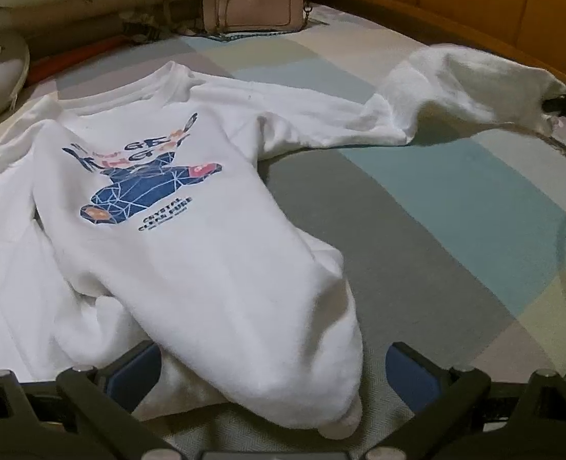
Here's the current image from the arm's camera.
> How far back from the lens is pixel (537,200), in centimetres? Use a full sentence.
Looking through the camera, pixel (537,200) is about 34.1 cm away.
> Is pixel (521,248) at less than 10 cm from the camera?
No
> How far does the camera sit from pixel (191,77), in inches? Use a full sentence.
Measured from the camera, pixel (191,77) is 17.6 in away.
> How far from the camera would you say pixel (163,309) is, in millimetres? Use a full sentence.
Pixel (163,309) lies at roughly 148 mm from the camera.
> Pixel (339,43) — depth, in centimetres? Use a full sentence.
In camera coordinates, pixel (339,43) has a depth of 64.8 cm.
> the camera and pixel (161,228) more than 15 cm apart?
Yes
